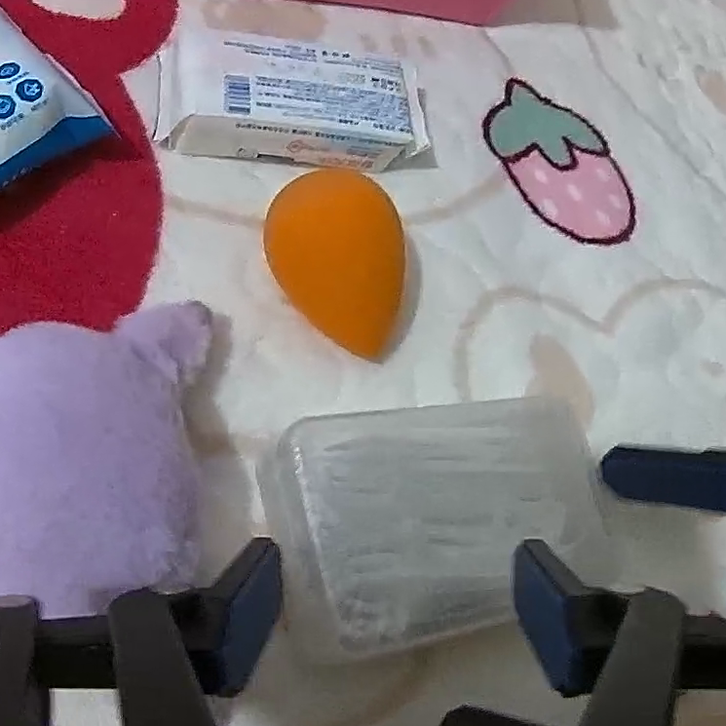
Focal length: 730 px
Suppose each object is pasted where the other one was. Is the orange egg-shaped sponge at <332, 230> now to the right or left of the purple plush at <34, 463>? left
Does a band rising from the image's bottom edge touch the purple plush at <34, 463> before it touches the orange egg-shaped sponge at <332, 230>? yes
A hand reaching in from which edge of the photo is more likely to knock the purple plush at <34, 463>, right or left? left
